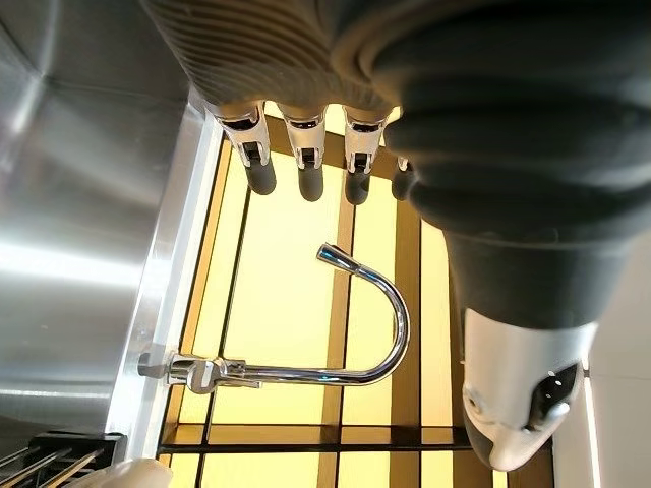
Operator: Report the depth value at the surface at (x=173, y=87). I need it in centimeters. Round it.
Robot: Looks like 41 centimeters.
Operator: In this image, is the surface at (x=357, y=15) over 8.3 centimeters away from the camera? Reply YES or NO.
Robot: NO.
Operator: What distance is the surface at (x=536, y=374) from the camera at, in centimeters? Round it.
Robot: I'd say 7 centimeters.
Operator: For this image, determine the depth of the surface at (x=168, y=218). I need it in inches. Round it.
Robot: It's about 15 inches away.
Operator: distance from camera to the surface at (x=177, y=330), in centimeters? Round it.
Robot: 39 centimeters.
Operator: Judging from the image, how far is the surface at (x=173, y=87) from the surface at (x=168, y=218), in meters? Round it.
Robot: Looks like 0.17 meters.
